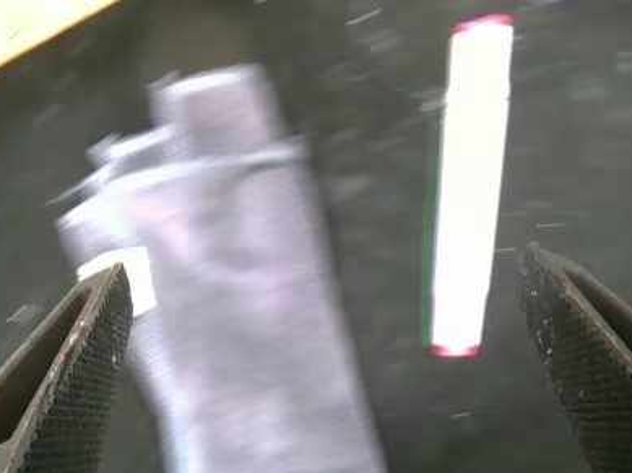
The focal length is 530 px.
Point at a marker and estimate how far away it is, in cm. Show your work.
Pixel: (471, 179)
Edge pixels: (436, 182), (501, 188)
Apparent span = sqrt((501 - 436)^2 + (188 - 182)^2) = 65 px
True span ≈ 3.2 cm
Distance = focal length * true span / apparent span = 530 * 3.2 / 65 = 26.1 cm
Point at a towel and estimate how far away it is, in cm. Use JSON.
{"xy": [244, 373], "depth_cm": 21.6}
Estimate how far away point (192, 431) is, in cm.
21.4
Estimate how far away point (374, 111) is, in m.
0.244
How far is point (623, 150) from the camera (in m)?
0.253
